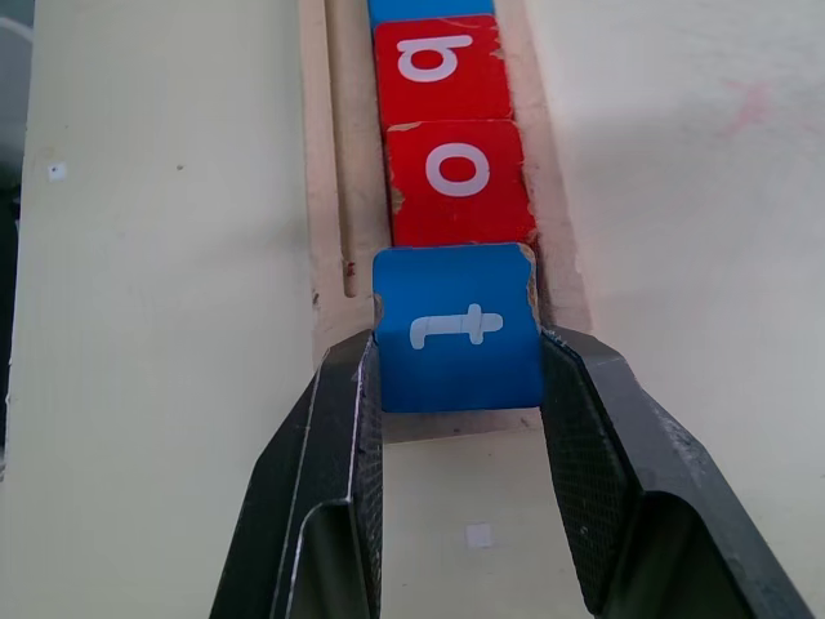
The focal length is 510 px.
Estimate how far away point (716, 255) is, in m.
0.122
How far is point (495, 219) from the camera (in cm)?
11.0
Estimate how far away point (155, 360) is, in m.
0.114
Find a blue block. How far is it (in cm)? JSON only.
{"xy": [456, 332], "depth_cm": 9.3}
